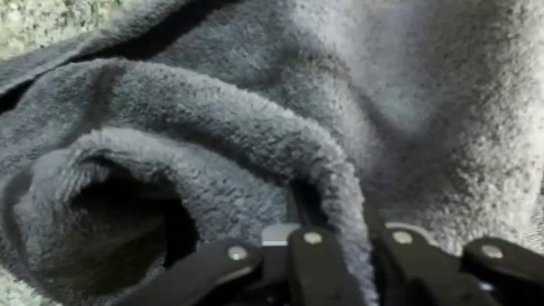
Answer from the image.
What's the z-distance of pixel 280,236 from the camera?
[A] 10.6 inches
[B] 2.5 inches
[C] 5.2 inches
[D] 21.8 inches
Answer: C
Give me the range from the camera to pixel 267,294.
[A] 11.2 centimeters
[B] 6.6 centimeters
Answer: A
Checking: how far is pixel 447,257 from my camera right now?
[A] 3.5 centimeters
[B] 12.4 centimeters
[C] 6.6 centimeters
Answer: B
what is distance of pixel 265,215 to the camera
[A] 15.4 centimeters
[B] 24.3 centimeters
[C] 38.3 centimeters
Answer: A
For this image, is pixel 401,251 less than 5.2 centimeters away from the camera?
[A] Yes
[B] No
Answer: B
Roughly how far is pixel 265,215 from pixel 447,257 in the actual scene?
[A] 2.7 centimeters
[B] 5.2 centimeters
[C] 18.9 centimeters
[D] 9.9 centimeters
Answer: B
